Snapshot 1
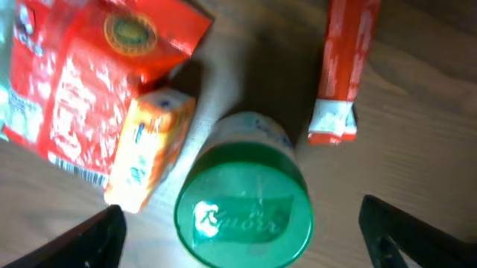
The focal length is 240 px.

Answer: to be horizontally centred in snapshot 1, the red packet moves right.
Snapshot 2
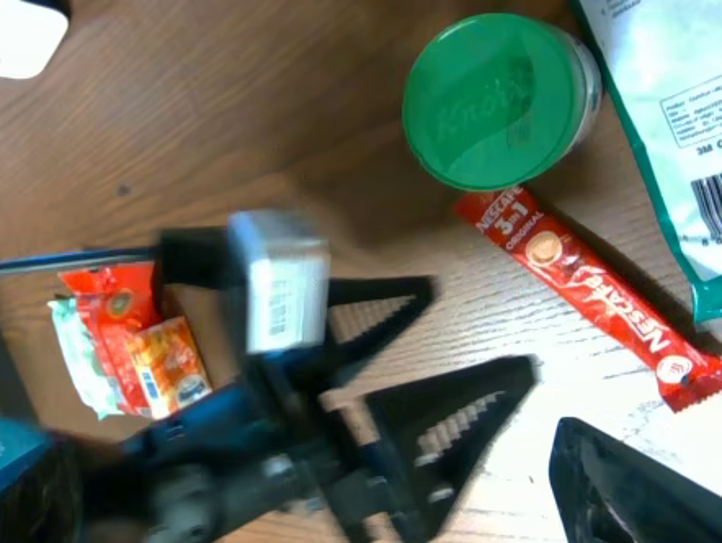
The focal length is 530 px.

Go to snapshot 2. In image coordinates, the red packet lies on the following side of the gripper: right.
